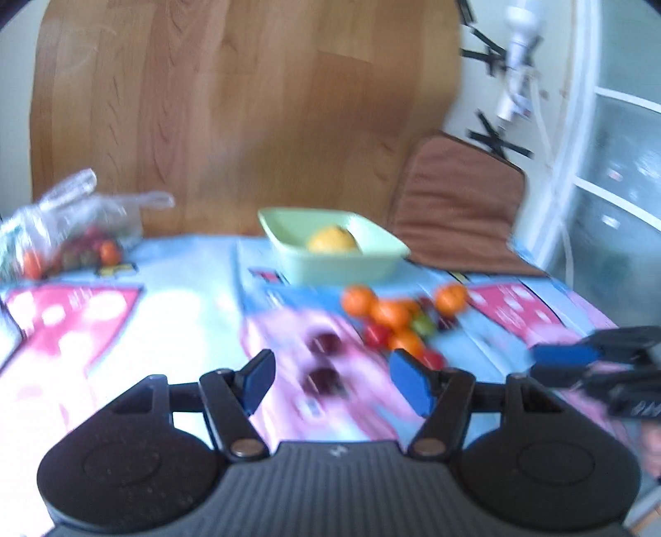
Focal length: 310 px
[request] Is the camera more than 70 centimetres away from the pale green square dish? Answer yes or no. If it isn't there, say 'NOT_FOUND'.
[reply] no
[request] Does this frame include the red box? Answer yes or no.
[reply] no
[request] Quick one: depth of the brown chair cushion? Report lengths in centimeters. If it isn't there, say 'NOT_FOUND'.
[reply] 58.5 centimetres
